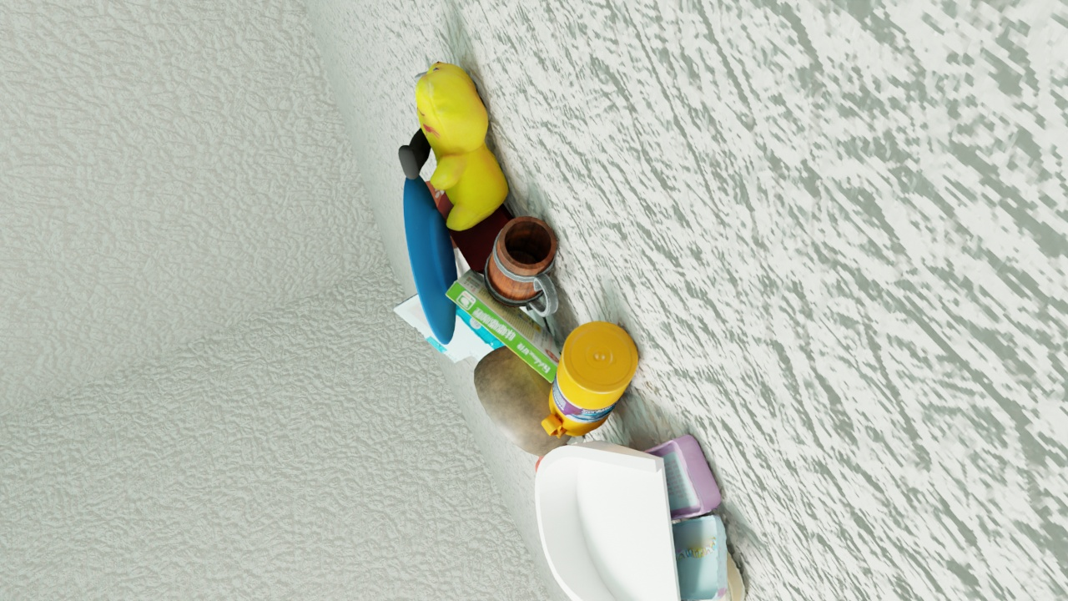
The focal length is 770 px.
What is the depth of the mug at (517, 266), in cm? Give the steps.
Endpoints: (528, 216), (528, 310)
Physical size ≈ 11.1 cm
Apparent size = 310 - 216 = 94 px
Distance from the camera = focal length × physical size / apparent size = 770 × 11.1 / 94 = 90.9 cm
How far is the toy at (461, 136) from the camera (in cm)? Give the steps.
Endpoints: (434, 62), (479, 222)
Physical size ≈ 20.5 cm
Apparent size = √((479 - 434)² + (222 - 62)²) = 166 px
Distance from the camera = focal length × physical size / apparent size = 770 × 20.5 / 166 = 95.1 cm
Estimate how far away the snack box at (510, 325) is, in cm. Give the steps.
Endpoints: (457, 279), (557, 365)
Physical size ≈ 16.8 cm
Apparent size = √((557 - 457)² + (365 - 279)²) = 132 px
Distance from the camera = focal length × physical size / apparent size = 770 × 16.8 / 132 = 98.0 cm
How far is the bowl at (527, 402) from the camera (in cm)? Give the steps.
Endpoints: (484, 356), (564, 445)
Physical size ≈ 16.1 cm
Apparent size = √((564 - 484)² + (445 - 356)²) = 120 px
Distance from the camera = focal length × physical size / apparent size = 770 × 16.1 / 120 = 103.3 cm
